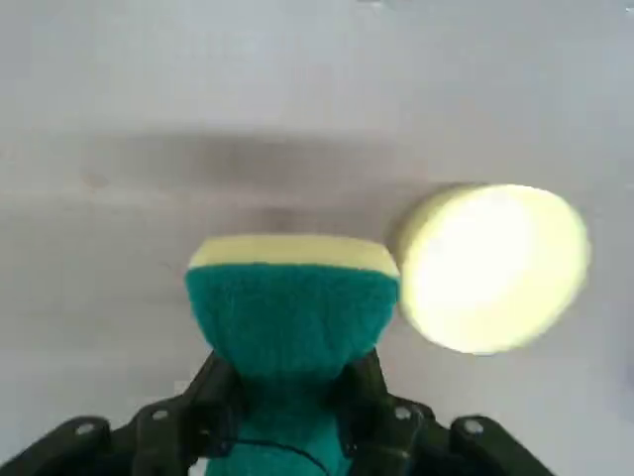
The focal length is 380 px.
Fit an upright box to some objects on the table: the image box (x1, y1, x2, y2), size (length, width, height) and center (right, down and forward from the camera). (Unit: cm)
1. pale yellow cup: [397, 184, 590, 354], [11.8, 11.3, 4.4], [11.4, 1.6, 26.1] cm

